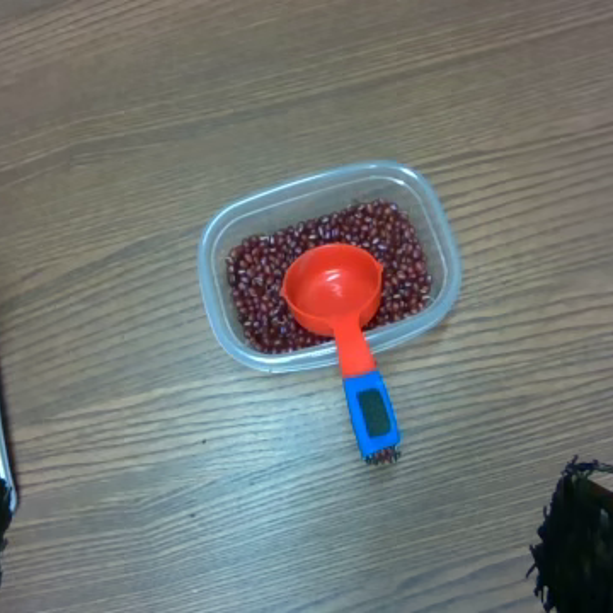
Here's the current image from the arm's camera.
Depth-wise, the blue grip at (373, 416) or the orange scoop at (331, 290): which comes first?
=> the blue grip
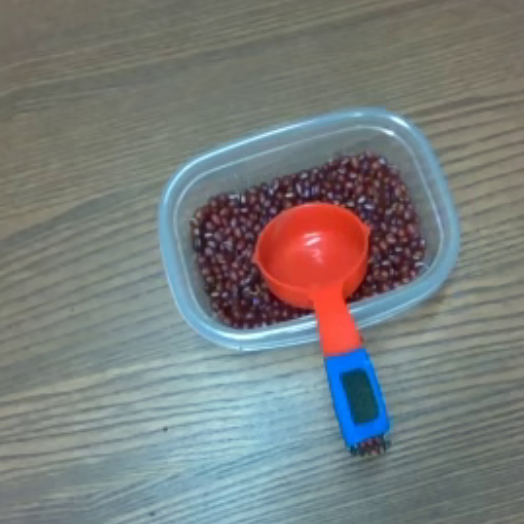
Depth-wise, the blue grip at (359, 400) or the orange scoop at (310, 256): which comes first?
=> the blue grip
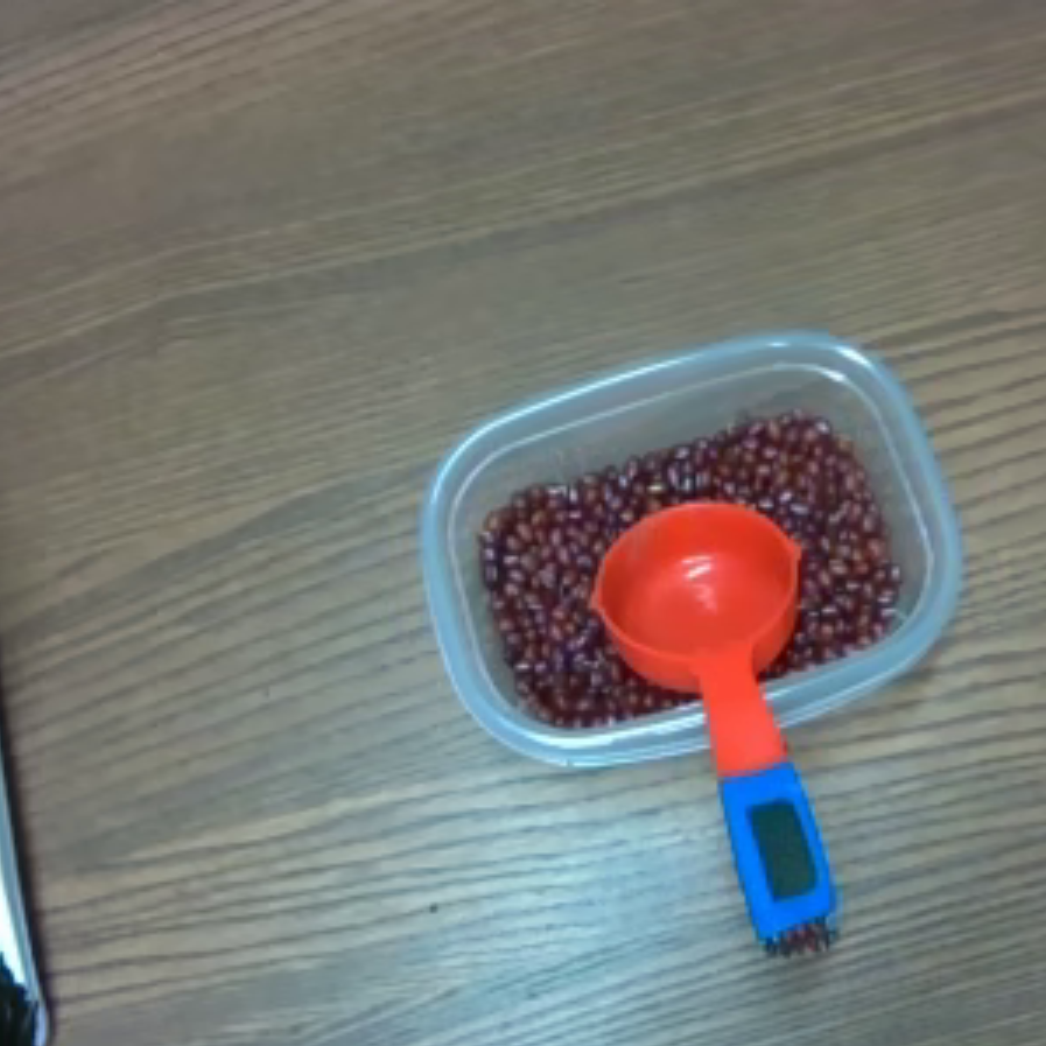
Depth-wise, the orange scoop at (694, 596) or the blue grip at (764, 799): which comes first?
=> the blue grip
